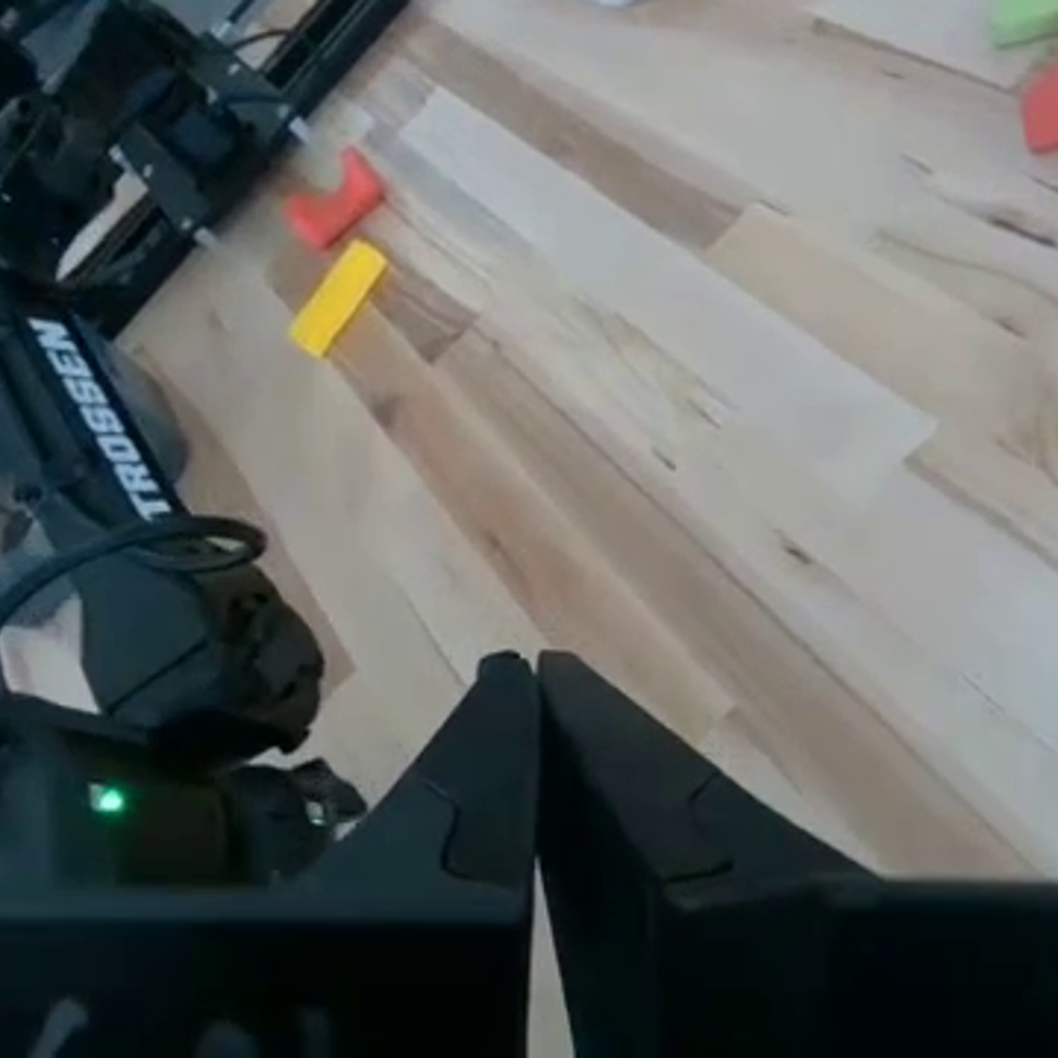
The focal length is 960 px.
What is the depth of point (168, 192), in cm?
72.8
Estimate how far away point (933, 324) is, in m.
0.38
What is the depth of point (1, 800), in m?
0.26
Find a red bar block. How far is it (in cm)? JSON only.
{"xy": [324, 216], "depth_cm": 63.3}
